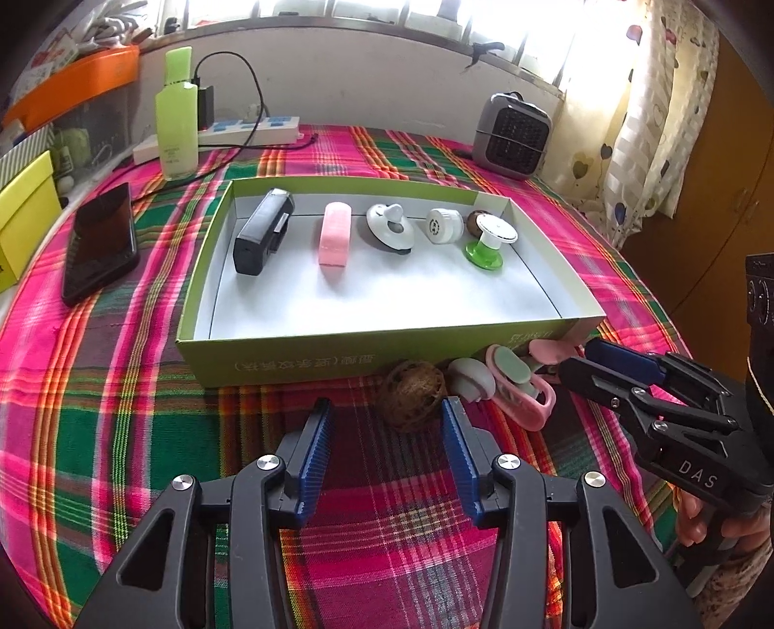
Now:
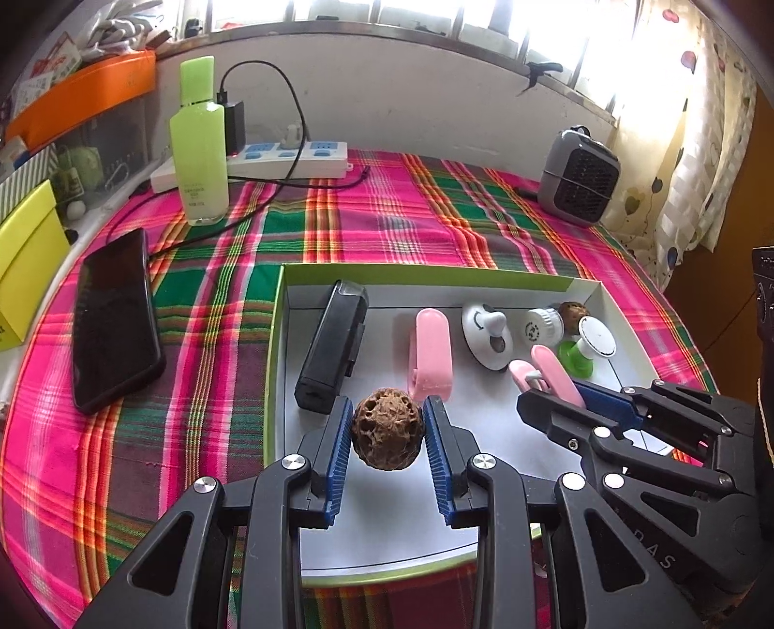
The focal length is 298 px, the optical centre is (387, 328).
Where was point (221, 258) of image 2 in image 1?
[190, 196]
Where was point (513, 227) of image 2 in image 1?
[440, 173]
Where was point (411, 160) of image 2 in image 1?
[357, 130]
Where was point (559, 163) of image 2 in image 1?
[489, 122]
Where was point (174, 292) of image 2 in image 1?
[151, 219]
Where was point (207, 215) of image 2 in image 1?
[181, 171]
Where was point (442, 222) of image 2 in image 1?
[372, 168]
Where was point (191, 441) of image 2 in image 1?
[149, 301]
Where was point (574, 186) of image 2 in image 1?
[505, 141]
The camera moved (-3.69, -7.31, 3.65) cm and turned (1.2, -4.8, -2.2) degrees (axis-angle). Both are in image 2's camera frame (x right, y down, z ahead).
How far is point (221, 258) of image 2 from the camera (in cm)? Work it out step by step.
Match in image 1: (190, 196)
Lens distortion: too large to triangulate
Estimated depth ≈ 19.8 cm
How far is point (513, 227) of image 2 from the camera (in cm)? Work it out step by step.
Match in image 1: (440, 173)
Lens distortion: too large to triangulate
Estimated depth ≈ 29.4 cm
